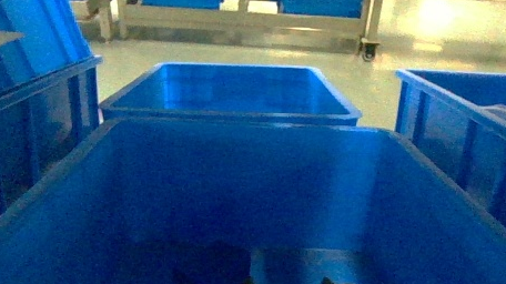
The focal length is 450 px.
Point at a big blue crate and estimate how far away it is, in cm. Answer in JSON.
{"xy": [209, 92], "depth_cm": 92.8}
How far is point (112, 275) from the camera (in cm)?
47.8
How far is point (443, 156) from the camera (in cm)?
72.0
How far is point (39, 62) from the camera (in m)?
0.668
